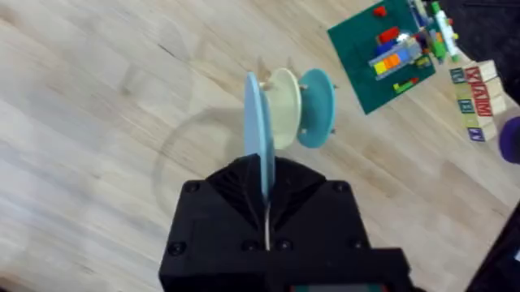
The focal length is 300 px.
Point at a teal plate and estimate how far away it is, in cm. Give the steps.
Position in the image: (319, 105)
Edge pixels: (315, 147), (318, 69)
Span in the image = sqrt((318 - 315)^2 + (147 - 69)^2) = 78 px
True span ≈ 10.8 cm
Distance from the camera = focal length * true span / span in the image = 300 * 10.8 / 78 = 41.5 cm
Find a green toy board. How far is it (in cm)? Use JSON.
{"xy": [357, 46], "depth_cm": 50.4}
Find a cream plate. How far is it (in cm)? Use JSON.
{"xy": [283, 120], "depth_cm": 40.7}
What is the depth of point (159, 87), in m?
0.44
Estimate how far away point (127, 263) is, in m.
0.45
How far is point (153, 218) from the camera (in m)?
0.46
